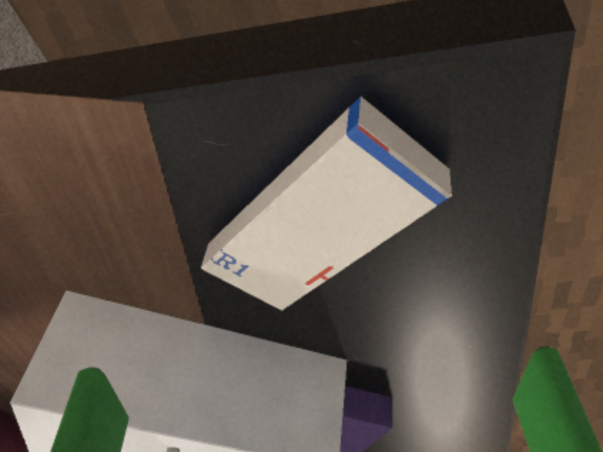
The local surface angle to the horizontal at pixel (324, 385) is 90 deg.
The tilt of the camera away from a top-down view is 47 deg.
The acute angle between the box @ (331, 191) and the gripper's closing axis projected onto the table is 50 deg.
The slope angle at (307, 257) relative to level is 0 deg.
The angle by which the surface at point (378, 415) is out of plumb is 1 deg.
